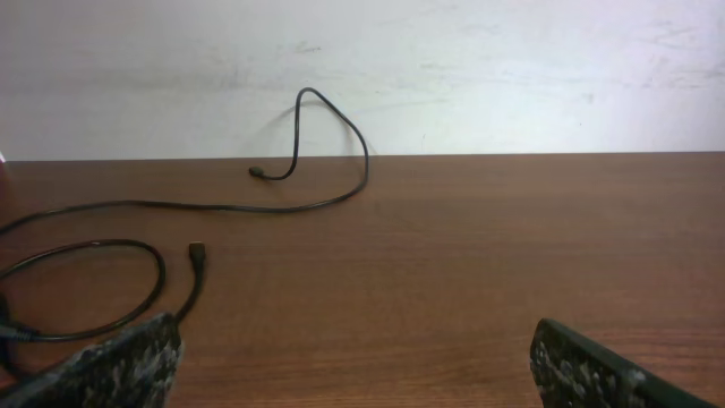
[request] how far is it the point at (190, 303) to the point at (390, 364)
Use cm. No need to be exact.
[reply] about 19 cm
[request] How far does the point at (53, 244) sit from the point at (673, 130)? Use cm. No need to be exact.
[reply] about 93 cm
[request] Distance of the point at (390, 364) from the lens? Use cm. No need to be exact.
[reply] about 28 cm
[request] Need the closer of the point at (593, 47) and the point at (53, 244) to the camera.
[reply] the point at (53, 244)
